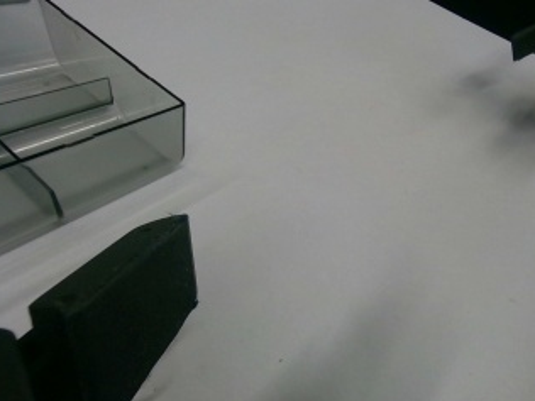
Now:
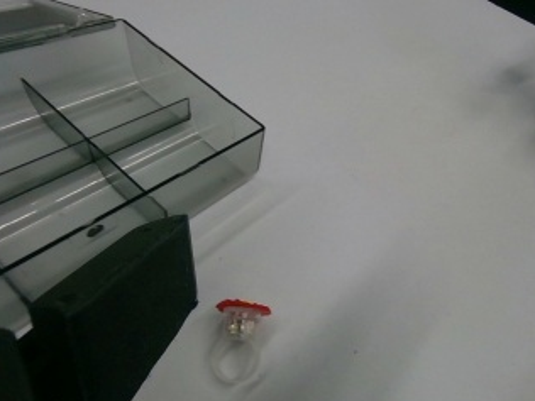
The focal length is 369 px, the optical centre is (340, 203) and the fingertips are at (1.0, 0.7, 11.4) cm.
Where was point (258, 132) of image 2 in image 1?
[177, 108]
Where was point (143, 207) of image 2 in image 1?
[22, 179]
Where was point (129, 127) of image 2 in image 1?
[29, 105]
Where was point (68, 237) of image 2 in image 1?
out of view
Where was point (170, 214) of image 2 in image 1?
[64, 196]
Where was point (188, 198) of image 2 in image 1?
[101, 184]
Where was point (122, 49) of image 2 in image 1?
[38, 26]
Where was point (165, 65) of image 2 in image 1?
[82, 40]
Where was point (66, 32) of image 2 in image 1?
out of view
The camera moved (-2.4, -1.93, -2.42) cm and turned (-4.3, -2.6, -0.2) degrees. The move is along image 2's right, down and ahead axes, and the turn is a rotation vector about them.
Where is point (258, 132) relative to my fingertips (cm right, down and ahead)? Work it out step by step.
Match in image 1: (177, 108)
Lens distortion: small
With the camera's turn undone = (177, 108) rotated by (4.3, 2.6, 0.2) degrees = (194, 79)
Disparity in x = 194 - 258 = -64 px
Pixels from centre = 194 - 340 = -146 px
Depth = (focal length * move right - pixels from centre * move ahead) / disparity = (369 * (-2.4) - (-146) * (-2.42)) / (-64) = (-885.6 - 353.32) / (-64) = -1238.92 / (-64) = 19.4 cm
Right of the camera = (x - centre x) * depth / focal length = (258 - 340) * 19.4 / 369 = -4.3 cm
Down from the camera = (y - centre y) * depth / focal length = (132 - 203) * 19.4 / 369 = -3.7 cm
Offset = (right, down, depth) - fingertips = (-4.3, -3.7, 19.4) - (1.0, 0.7, 11.4) = (-5.3, -4.4, 8.0) cm
Between the fingers? no
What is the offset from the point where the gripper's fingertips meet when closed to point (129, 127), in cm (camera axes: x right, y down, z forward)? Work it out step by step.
Match in image 1: (29, 105)
Lens distortion: small
With the camera's turn undone = (29, 105) rotated by (4.3, 2.6, 0.2) degrees = (50, 78)
Disparity in x = 50 - 129 = -79 px
Pixels from centre = 50 - 340 = -290 px
Depth = (focal length * move right - pixels from centre * move ahead) / disparity = (369 * (-2.4) - (-290) * (-2.42)) / (-79) = (-885.6 - 701.8) / (-79) = -1587.4 / (-79) = 20.1 cm
Right of the camera = (x - centre x) * depth / focal length = (129 - 340) * 20.1 / 369 = -11.5 cm
Down from the camera = (y - centre y) * depth / focal length = (127 - 203) * 20.1 / 369 = -4.1 cm
Offset = (right, down, depth) - fingertips = (-11.5, -4.1, 20.1) - (1.0, 0.7, 11.4) = (-12.5, -4.8, 8.7) cm
Between the fingers? no
